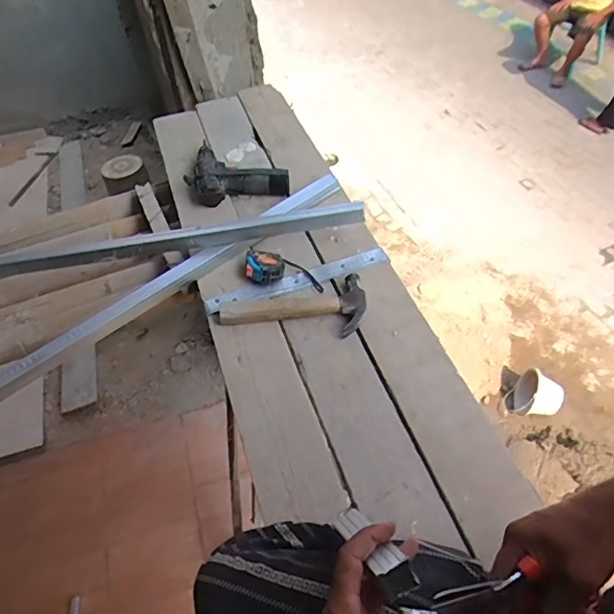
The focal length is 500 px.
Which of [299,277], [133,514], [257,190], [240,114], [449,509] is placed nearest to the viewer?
[449,509]

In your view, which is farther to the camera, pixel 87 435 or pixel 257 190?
pixel 87 435

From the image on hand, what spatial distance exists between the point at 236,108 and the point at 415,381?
2.959 feet

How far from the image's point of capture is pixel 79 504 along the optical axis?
217.6 cm

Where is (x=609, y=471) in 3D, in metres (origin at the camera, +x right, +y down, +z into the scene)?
(1.364, 0.742, 2.244)

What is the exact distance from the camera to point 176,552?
2.100m

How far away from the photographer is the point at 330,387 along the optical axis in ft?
2.568

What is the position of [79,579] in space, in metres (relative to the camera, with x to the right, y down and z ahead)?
(-0.918, 1.098, 2.005)

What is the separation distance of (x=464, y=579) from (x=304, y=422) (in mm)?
310

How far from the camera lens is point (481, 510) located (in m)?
0.645

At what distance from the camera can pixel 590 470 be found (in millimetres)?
2231

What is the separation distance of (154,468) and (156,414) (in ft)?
0.852

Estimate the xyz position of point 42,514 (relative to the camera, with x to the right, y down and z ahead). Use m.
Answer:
(-1.132, 0.885, 2.127)

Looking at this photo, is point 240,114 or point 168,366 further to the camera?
point 168,366

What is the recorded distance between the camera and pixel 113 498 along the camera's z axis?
2219 millimetres

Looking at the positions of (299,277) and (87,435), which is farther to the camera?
(87,435)

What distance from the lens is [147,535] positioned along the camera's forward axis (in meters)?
2.148

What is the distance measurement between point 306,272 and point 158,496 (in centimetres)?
175.4

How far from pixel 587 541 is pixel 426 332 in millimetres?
424

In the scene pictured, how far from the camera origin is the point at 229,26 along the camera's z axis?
1.307 m

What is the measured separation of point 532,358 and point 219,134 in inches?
86.56

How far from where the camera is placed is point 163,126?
1.216m

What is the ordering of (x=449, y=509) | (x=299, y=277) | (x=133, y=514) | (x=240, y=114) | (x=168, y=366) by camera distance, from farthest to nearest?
(x=168, y=366) > (x=133, y=514) > (x=240, y=114) > (x=299, y=277) > (x=449, y=509)
